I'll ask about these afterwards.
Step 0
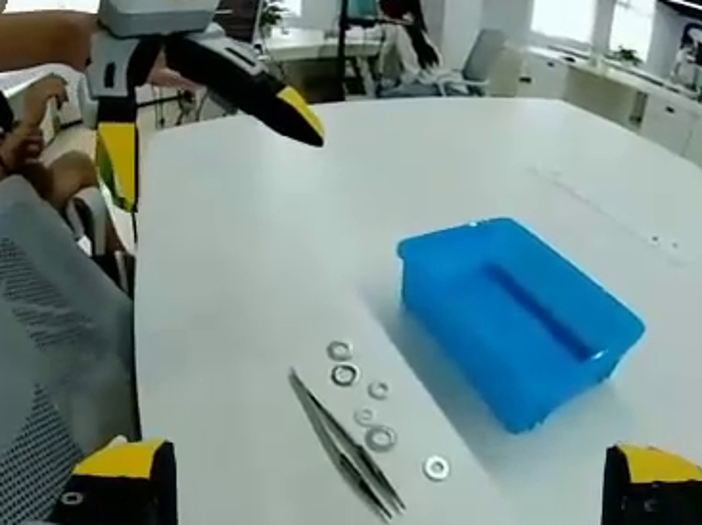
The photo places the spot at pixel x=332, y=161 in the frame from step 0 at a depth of 58.1 cm.
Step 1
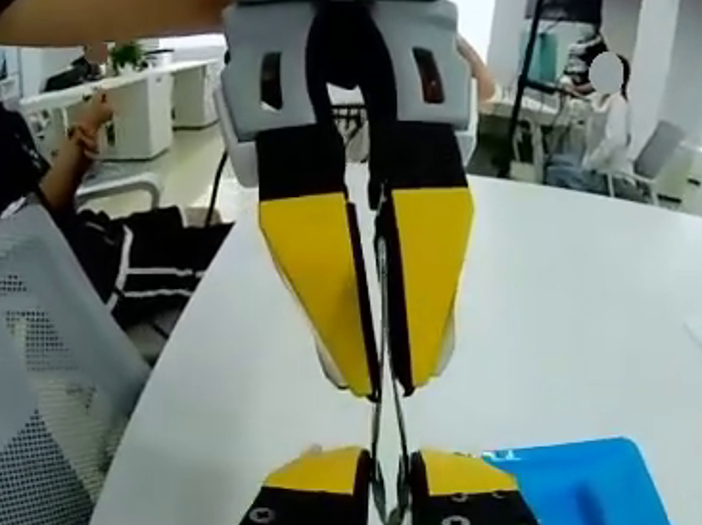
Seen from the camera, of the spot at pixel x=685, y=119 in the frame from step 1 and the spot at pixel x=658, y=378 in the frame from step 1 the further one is the spot at pixel x=685, y=119 in the frame from step 1.
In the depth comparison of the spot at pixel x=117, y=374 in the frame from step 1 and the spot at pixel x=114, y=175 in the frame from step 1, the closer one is the spot at pixel x=117, y=374 in the frame from step 1.
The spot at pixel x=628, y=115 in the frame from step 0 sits 265.7 cm from the camera.
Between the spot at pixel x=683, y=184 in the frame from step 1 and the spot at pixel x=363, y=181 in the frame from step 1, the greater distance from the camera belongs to the spot at pixel x=683, y=184 in the frame from step 1.
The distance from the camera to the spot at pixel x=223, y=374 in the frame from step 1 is 30.1 cm.
